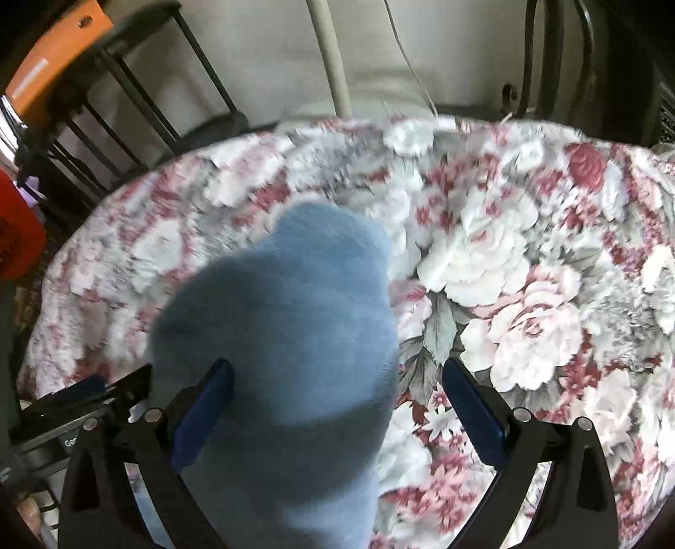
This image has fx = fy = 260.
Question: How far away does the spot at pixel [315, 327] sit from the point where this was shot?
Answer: ~11.2cm

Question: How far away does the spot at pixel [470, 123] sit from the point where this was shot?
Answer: ~19.1cm

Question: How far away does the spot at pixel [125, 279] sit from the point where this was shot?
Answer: ~25.7cm

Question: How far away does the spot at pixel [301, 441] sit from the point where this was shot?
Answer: ~9.7cm

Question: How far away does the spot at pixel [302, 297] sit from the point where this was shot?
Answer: ~11.6cm

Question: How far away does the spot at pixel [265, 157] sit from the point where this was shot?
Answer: ~24.7cm

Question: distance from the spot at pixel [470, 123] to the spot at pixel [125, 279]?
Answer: ~43.9cm

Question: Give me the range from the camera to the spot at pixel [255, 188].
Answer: ~23.4cm

